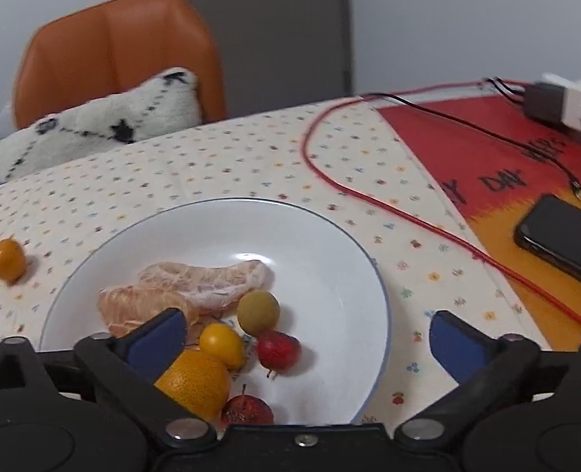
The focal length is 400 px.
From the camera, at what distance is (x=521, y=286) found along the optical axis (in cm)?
24.8

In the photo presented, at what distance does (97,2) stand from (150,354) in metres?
1.845

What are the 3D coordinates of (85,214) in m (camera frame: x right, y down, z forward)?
(-0.209, -0.020, 0.372)

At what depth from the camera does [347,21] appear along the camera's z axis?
1717 mm

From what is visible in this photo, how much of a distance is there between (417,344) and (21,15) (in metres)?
1.988

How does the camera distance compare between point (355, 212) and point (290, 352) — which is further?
point (355, 212)

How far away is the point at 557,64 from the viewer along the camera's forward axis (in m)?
0.641

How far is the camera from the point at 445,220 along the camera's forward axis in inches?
11.96

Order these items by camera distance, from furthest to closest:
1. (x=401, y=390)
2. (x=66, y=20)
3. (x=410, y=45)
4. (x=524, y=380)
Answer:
1. (x=410, y=45)
2. (x=66, y=20)
3. (x=401, y=390)
4. (x=524, y=380)

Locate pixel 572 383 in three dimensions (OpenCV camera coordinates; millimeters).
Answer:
(56, 31, 63)

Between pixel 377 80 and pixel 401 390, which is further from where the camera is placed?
pixel 377 80

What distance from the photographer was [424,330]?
235 mm

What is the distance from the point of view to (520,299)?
24.1 centimetres

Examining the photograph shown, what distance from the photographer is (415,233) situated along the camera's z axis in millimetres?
299

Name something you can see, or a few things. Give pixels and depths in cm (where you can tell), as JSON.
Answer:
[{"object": "white plate", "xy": [338, 271], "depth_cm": 24.6}, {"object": "brown longan", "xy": [259, 312], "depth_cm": 23.0}, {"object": "small yellow-orange fruit", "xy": [222, 345], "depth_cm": 21.5}, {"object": "red cable", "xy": [402, 214]}]

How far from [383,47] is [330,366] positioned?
1.538 m

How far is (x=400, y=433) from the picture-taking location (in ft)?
0.186

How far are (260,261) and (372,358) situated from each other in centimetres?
11.1
